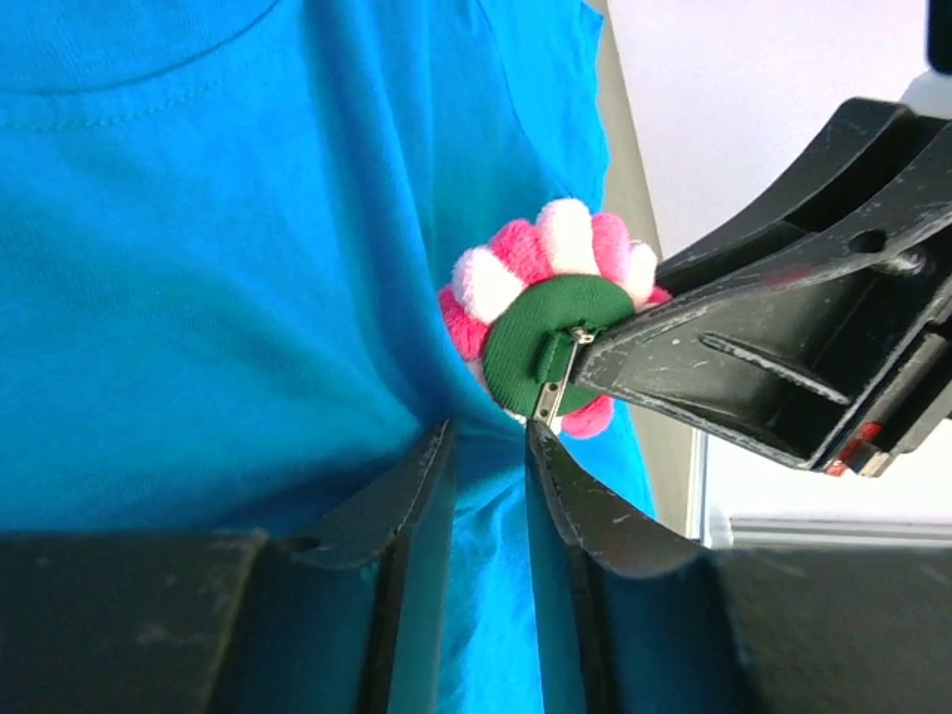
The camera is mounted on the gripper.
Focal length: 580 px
Prompt: how far is the blue cloth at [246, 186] off the gripper centerline, left or right? Measure in m.
Response: left 0.044

Prompt: How far in front of the tool tip does the blue cloth sit along the gripper's axis, ignoring sideways offset? Measure in m.
Response: 0.008

